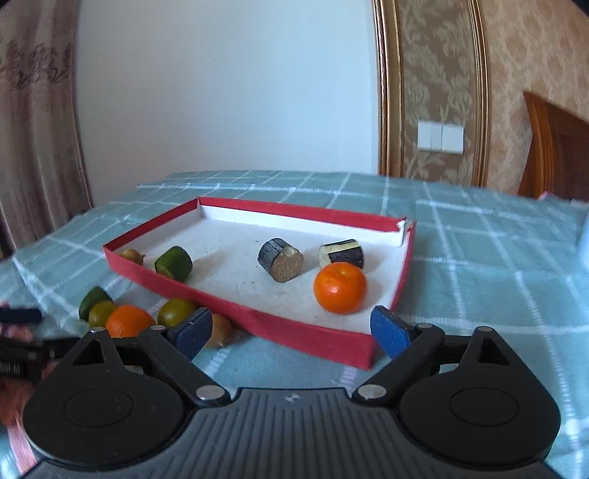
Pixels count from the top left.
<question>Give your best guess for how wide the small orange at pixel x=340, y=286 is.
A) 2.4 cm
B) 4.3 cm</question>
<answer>B)</answer>
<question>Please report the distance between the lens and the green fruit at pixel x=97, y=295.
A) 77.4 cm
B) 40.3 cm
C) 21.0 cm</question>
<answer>C)</answer>
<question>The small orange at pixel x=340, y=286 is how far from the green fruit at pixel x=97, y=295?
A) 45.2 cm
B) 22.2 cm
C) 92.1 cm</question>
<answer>B)</answer>
